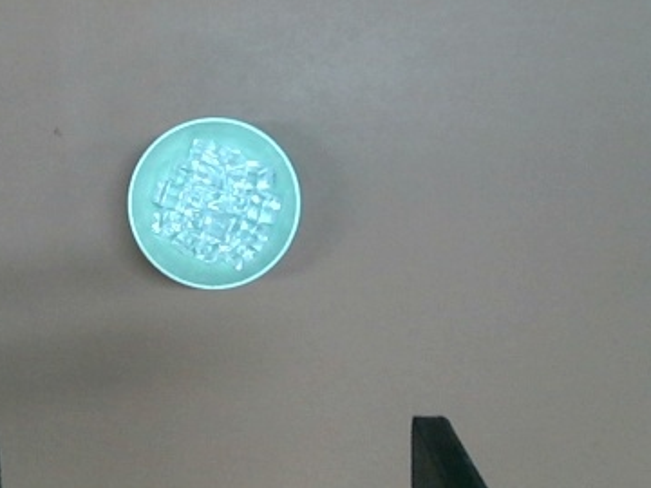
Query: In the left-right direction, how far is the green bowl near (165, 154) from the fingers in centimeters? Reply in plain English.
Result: About 5.5 centimetres left.
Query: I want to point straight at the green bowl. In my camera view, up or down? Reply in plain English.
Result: Up.
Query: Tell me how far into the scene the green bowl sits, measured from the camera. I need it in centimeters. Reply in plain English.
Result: Depth: 56.3 centimetres.
